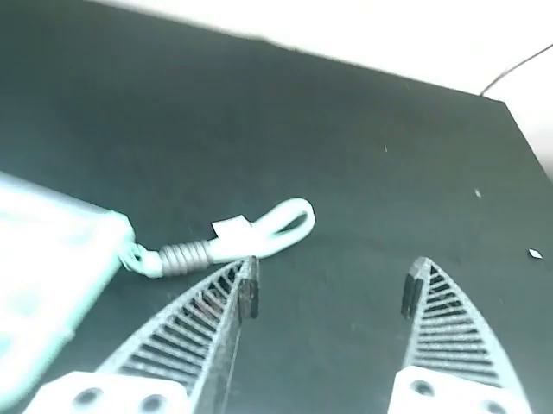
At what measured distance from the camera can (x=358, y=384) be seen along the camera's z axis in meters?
0.287

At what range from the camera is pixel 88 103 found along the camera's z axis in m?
0.325

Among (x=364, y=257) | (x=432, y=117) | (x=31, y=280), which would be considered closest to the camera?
(x=31, y=280)

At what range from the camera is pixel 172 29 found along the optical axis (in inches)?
16.25

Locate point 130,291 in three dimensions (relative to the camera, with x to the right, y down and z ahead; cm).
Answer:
(-10.5, 5.7, 26.3)

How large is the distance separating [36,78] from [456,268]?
0.411m

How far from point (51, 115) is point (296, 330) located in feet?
0.835

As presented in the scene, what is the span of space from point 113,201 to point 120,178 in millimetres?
21

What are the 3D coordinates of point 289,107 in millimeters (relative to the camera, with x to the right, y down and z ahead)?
(3, -105, 408)

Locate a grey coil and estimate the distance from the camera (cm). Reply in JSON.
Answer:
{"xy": [184, 255], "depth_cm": 28.3}

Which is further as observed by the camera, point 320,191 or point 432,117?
point 432,117

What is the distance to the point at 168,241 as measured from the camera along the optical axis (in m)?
0.292

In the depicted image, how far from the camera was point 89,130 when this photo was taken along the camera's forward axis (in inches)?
12.29

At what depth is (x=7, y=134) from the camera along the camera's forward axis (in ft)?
0.941

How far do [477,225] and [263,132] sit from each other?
0.827 feet

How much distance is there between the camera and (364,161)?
1.338ft

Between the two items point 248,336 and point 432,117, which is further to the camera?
point 432,117

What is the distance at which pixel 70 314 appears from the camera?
244mm
